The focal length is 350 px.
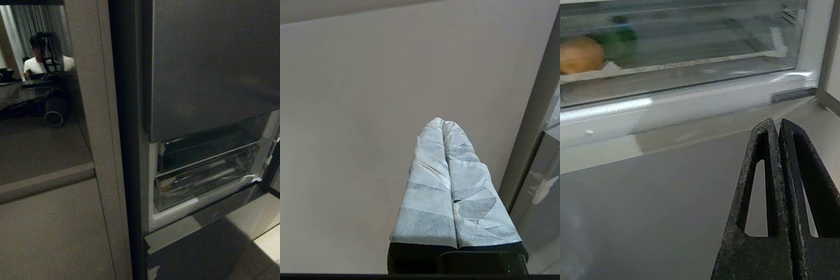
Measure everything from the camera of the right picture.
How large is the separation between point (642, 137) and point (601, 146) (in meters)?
0.060

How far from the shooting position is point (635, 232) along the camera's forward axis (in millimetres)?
610

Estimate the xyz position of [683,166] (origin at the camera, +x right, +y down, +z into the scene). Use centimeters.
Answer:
(-2.4, 4.2, 55.4)

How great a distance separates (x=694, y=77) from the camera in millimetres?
578

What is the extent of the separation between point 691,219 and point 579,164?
8.93 inches

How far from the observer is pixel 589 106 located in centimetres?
53.1

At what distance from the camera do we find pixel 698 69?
59.0 cm

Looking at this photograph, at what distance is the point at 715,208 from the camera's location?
63.9 cm

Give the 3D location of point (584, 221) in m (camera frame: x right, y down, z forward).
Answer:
(-0.174, 0.124, 0.558)

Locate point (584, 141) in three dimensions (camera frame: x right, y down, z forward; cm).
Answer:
(-16.9, 0.3, 54.2)

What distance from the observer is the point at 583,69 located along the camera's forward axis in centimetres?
51.7

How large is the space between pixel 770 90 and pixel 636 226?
0.319 meters

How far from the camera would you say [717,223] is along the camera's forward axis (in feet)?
2.205

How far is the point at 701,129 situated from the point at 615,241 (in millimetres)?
243

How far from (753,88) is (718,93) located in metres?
0.059

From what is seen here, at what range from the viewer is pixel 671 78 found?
57.1 centimetres

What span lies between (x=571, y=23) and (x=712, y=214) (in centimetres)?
38.5

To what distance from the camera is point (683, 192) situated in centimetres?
58.9
